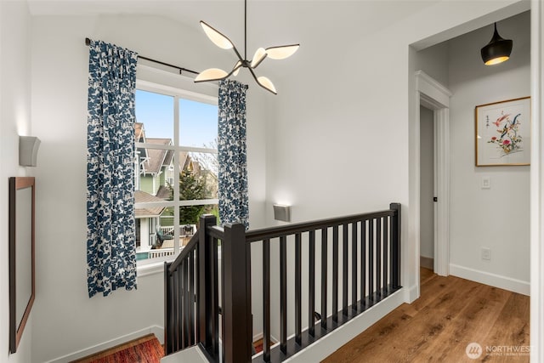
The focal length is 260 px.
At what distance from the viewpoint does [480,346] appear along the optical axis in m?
1.77

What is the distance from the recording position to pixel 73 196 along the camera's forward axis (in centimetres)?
244

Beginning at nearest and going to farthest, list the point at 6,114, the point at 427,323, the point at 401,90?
the point at 6,114, the point at 427,323, the point at 401,90

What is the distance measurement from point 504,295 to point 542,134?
1.79 metres

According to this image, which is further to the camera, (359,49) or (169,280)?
(359,49)

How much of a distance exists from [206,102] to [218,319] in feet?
9.23

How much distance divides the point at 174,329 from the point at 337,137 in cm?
252

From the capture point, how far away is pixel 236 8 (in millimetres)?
2633

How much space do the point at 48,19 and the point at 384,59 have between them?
10.3 feet

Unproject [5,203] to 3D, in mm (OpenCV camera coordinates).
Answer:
(-1476, 122, 1438)

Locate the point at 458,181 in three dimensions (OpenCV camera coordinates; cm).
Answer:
(214, 0, 298)

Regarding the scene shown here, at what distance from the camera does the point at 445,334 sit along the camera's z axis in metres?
1.90

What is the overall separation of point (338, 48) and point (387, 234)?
2145 millimetres

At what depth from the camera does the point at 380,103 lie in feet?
8.50

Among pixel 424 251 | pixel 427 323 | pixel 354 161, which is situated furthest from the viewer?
pixel 424 251

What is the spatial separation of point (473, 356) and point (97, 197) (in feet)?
10.6

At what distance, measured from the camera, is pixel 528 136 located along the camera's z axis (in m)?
2.50

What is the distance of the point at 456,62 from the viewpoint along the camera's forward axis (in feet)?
9.81

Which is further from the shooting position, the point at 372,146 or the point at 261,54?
the point at 372,146

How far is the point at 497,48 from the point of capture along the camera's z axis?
7.55 ft

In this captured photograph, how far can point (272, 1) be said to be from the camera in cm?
246

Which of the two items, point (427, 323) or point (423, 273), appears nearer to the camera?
point (427, 323)

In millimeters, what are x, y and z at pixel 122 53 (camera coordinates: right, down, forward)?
(-1498, -1281, 2609)
